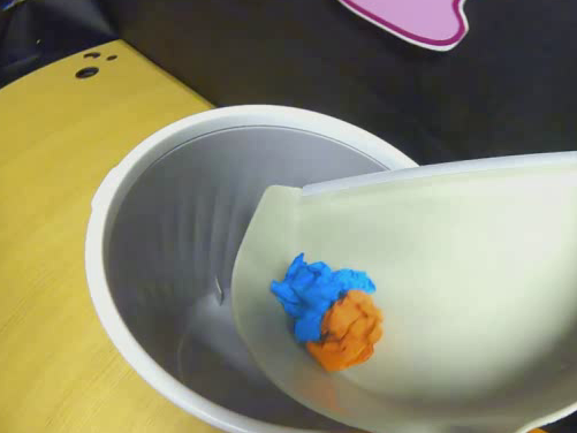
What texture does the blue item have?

Crumpled and wrinkled

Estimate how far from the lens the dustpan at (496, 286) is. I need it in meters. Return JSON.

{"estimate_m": 0.139}

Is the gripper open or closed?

Can't tell, no fingers are visible

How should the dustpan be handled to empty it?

Keep its front edge over the bin and tilt it down so the contents slide in.

